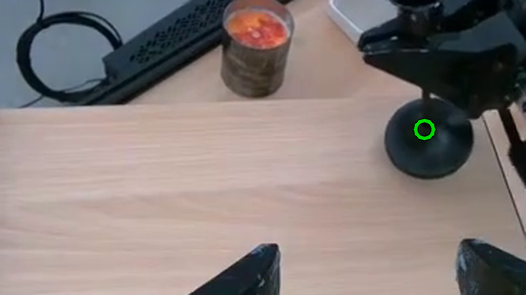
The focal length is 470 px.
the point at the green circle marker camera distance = 36.9 centimetres.
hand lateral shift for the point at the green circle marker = Right 7.0 centimetres.
